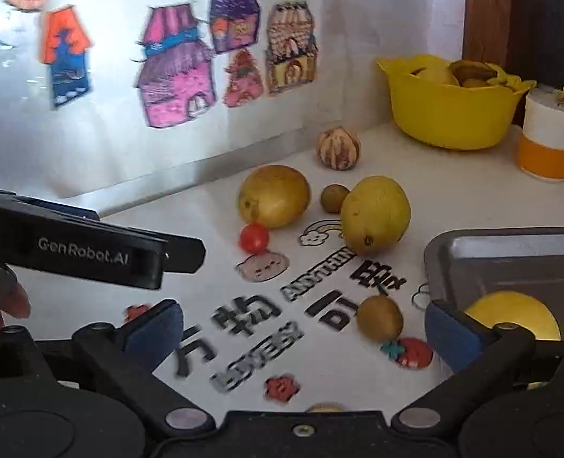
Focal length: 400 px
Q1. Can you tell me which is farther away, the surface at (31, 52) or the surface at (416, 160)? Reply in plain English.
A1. Depth comparison of the surface at (31, 52) and the surface at (416, 160): the farther is the surface at (416, 160).

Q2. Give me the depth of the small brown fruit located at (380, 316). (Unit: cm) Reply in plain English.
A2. The small brown fruit located at (380, 316) sits 22.0 cm from the camera.

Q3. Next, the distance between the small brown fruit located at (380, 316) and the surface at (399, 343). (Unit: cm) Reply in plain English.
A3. The distance separating the small brown fruit located at (380, 316) and the surface at (399, 343) is roughly 2.4 cm.

